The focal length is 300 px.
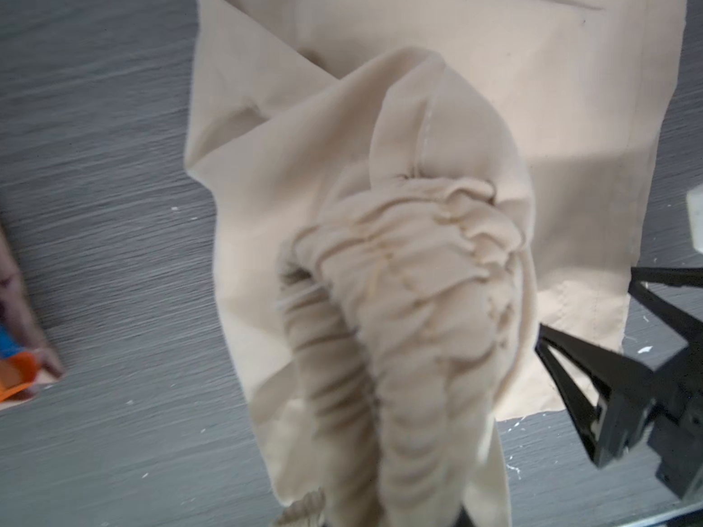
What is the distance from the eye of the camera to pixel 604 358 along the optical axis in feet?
0.46

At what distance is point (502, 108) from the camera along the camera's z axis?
17.8 cm

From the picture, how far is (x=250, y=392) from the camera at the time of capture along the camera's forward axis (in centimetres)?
24.5

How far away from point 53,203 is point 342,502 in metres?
0.25

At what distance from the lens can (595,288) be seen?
21.8cm

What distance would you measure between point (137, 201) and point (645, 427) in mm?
311

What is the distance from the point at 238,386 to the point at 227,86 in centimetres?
20.4

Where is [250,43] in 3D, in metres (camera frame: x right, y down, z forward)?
(-0.056, -0.117, 0.179)

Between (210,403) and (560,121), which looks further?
(210,403)

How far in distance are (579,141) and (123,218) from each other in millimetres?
309

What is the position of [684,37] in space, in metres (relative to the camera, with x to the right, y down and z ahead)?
(0.218, -0.139, 0.166)

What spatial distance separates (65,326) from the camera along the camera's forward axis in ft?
0.81

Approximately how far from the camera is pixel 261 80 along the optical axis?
0.600ft

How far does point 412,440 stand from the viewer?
0.225ft

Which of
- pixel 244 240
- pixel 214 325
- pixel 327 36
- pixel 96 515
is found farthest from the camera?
pixel 96 515

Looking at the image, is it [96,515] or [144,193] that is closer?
[144,193]

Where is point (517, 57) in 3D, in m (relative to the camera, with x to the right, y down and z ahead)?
(0.101, -0.117, 0.168)

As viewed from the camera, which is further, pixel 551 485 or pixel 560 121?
pixel 551 485

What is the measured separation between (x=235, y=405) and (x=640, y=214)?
0.35m

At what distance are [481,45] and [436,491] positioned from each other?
206 mm

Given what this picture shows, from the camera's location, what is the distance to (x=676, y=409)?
0.385ft

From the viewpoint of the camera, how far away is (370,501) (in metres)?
0.06

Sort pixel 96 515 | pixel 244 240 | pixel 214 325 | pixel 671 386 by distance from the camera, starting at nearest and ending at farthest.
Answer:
pixel 671 386 → pixel 244 240 → pixel 214 325 → pixel 96 515
